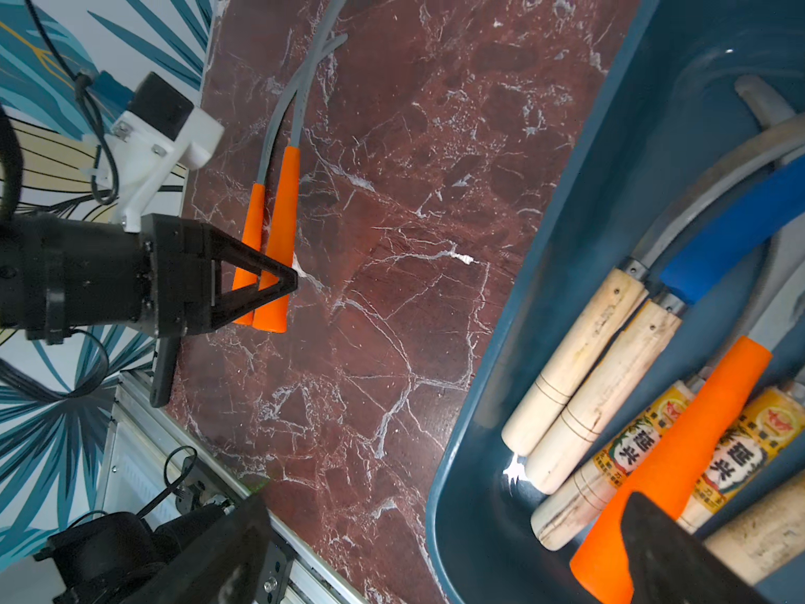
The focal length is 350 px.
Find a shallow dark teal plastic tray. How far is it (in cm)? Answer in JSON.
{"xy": [669, 116], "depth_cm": 20.9}
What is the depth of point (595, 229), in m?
0.220
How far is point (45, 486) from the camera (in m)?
0.514
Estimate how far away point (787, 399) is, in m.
0.173
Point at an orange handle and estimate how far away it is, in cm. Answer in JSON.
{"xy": [669, 470], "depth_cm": 17.9}
